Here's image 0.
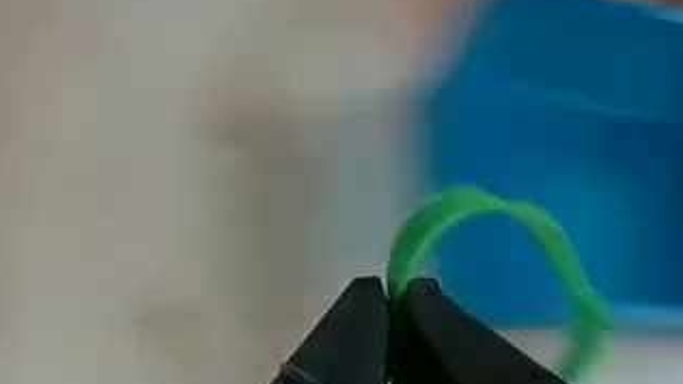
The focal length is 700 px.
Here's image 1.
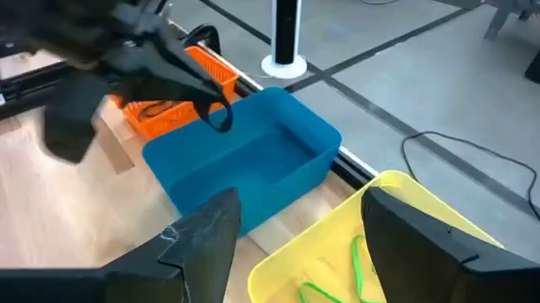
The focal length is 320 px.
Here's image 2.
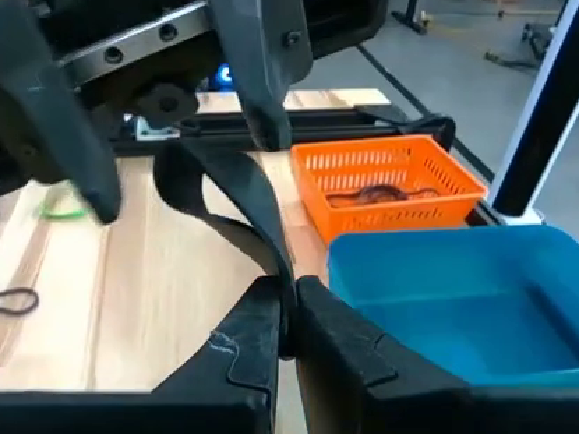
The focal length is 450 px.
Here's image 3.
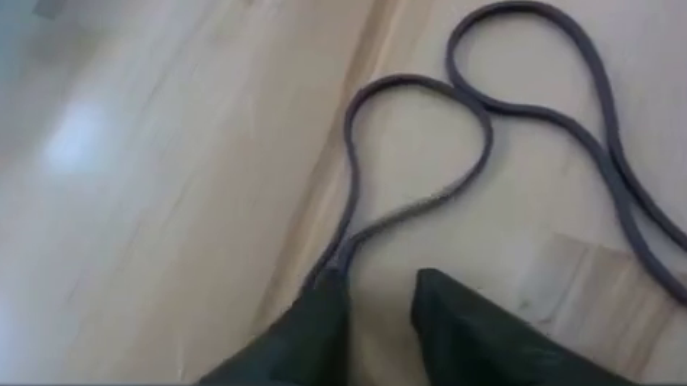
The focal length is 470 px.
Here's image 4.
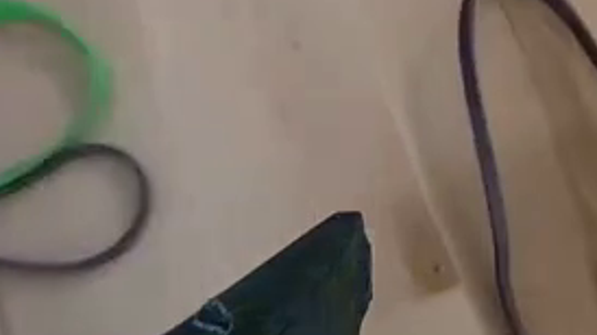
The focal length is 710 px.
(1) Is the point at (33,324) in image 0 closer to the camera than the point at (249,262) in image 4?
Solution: No
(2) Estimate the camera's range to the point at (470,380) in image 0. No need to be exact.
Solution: 7 cm
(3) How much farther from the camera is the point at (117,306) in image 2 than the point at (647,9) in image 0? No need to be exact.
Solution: 6 cm
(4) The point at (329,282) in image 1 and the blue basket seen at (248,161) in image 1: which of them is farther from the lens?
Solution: The blue basket seen at (248,161) in image 1
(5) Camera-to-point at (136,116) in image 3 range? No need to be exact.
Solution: 12 cm
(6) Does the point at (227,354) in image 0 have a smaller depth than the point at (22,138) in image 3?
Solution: No
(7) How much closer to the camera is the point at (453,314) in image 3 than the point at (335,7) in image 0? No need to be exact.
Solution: 22 cm
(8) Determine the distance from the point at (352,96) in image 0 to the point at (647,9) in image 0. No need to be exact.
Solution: 12 cm
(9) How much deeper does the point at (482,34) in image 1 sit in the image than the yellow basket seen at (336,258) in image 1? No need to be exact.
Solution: 208 cm
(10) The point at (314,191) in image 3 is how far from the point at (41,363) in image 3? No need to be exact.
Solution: 8 cm
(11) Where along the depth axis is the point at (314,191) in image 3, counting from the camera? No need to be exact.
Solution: 10 cm
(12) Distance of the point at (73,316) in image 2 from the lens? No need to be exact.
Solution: 33 cm
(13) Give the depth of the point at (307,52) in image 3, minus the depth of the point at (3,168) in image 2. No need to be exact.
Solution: -5 cm
